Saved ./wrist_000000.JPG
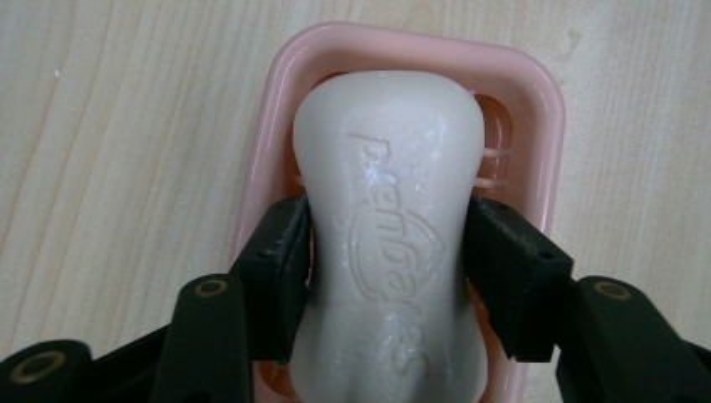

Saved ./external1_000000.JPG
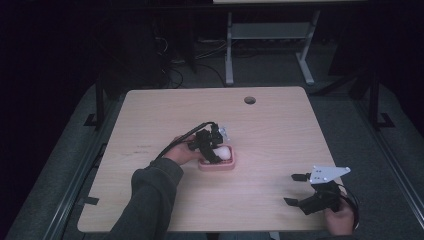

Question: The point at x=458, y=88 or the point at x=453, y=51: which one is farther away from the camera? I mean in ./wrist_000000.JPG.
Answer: point at x=453, y=51

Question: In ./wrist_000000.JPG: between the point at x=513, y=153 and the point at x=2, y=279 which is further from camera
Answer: point at x=2, y=279

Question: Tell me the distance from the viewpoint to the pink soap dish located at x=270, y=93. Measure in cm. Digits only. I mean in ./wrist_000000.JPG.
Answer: 10.6

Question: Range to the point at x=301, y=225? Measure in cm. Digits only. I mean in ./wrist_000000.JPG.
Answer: 8.2

